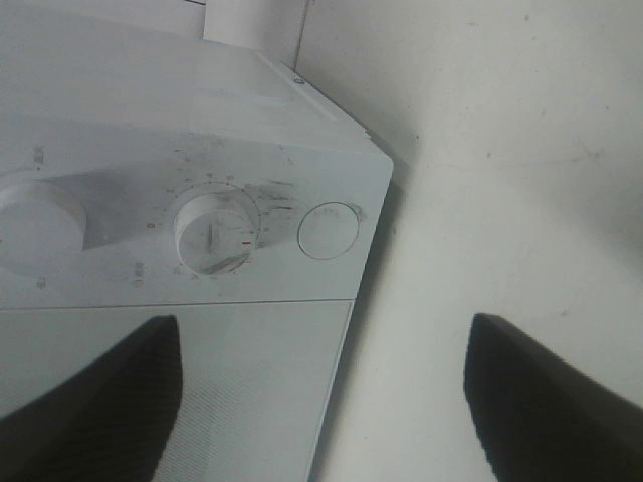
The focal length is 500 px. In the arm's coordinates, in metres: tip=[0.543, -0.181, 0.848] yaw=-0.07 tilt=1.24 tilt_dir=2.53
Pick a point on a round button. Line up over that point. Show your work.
Round button: pixel (329, 231)
Spot straight below the gripper: (625, 339)
Gap right in the image ≈ -0.132 m
Gap up in the image ≈ 0.048 m
Image right, in the arm's axes = (cos(yaw), sin(yaw)) = (cos(-0.07), sin(-0.07)) = (0.998, -0.070)
Image up, in the arm's axes = (-sin(yaw), cos(yaw)) = (0.070, 0.998)
Move = gap right · image right + gap up · image up = -0.132 · (0.998, -0.070) + 0.048 · (0.070, 0.998) = (-0.128, 0.057) m
Target = tip + move = (0.543, -0.181) + (-0.128, 0.057) = (0.415, -0.124) m
Length of the move = √((-0.128)² + 0.057²) = 0.140 m
Lined up before the move (within 0.02 m)? 0.140 ≥ 0.02, so no
